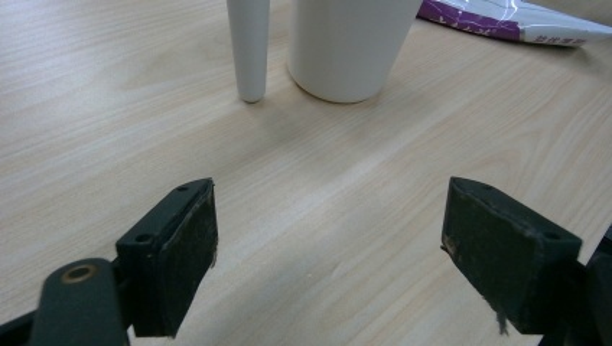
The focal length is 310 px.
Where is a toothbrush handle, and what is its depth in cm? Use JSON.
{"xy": [253, 19], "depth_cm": 15.0}
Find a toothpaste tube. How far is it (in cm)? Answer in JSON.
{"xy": [504, 19], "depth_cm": 27.3}
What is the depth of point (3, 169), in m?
0.151
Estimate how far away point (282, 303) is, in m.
0.134
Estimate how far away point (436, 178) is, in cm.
18.5
